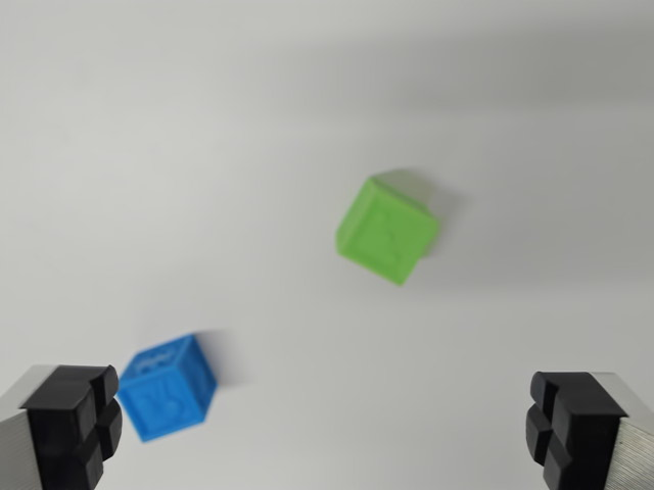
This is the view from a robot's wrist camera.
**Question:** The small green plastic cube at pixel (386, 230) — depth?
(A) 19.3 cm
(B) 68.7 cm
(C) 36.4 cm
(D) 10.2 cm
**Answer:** C

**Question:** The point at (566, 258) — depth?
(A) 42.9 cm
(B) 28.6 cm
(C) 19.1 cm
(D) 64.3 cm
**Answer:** A

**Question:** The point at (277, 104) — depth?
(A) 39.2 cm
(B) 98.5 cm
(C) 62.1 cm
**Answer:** A

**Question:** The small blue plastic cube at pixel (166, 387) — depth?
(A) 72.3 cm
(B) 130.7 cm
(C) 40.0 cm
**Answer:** C

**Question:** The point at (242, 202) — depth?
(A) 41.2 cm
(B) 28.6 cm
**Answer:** A

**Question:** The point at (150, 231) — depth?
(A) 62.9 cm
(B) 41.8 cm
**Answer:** B

